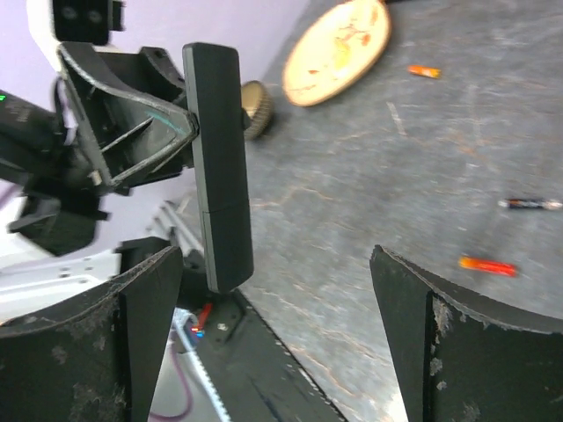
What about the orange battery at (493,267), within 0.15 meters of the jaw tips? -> no
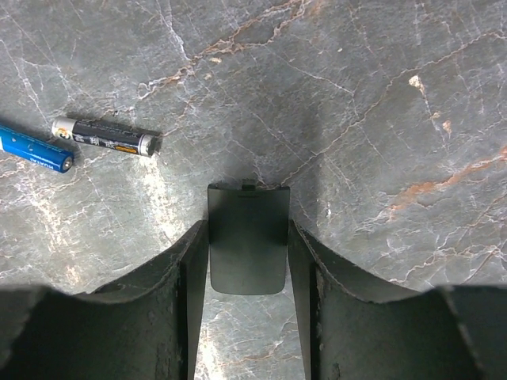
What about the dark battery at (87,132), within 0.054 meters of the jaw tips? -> no
